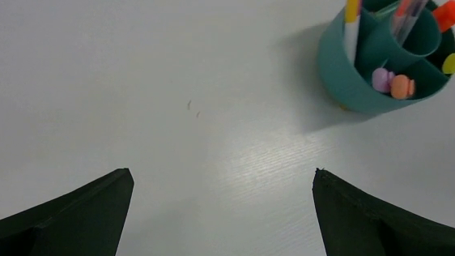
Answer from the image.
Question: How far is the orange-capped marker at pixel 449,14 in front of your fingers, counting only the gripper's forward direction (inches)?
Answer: about 9.3 inches

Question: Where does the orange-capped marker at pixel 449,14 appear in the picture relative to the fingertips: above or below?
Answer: above

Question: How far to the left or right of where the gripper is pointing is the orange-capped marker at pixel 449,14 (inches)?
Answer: 9.5 inches right

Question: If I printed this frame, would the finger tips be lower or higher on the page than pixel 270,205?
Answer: higher

